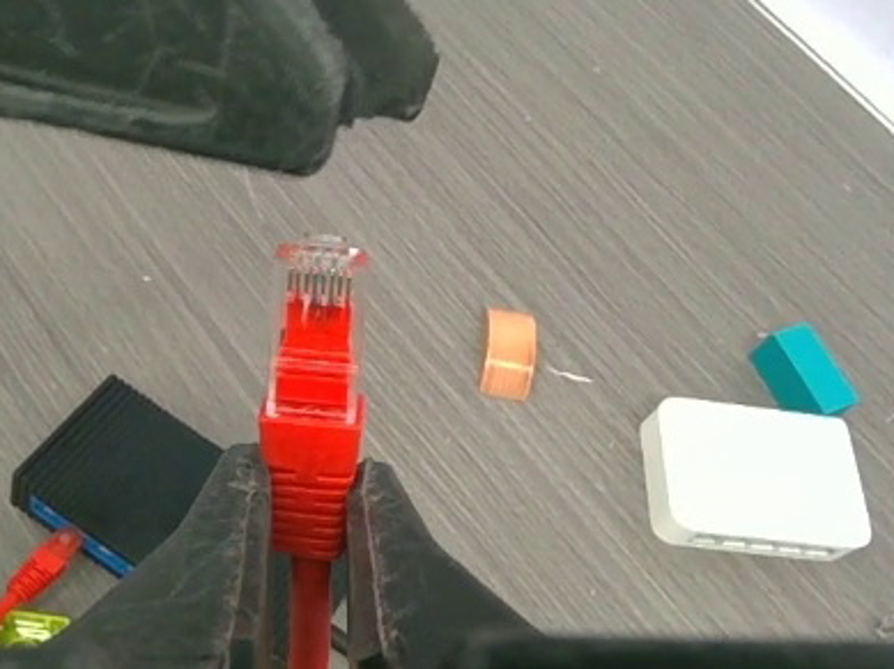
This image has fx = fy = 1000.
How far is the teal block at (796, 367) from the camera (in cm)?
50.5
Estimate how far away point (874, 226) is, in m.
0.609
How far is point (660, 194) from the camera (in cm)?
59.0
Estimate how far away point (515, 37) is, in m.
0.633
